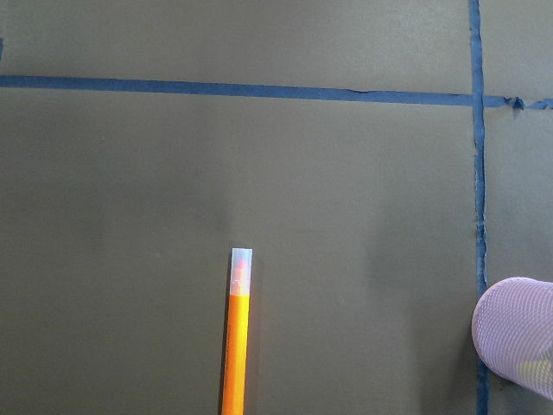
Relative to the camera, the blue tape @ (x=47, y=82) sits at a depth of 32.5 centimetres.
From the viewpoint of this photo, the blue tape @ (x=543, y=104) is 34.3 centimetres away.
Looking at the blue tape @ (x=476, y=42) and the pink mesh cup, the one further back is the blue tape.
